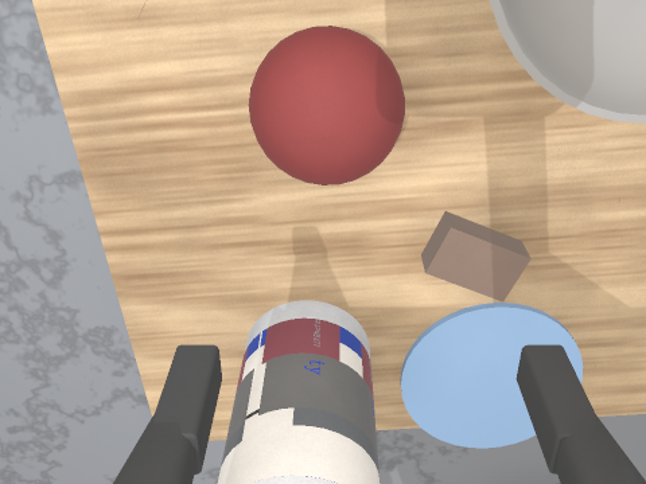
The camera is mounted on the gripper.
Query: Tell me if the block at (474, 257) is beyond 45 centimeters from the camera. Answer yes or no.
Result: no
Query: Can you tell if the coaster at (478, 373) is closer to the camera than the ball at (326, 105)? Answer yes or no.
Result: no
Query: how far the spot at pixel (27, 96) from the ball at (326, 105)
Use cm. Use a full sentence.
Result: The spot at pixel (27, 96) and the ball at (326, 105) are 13.6 centimeters apart.
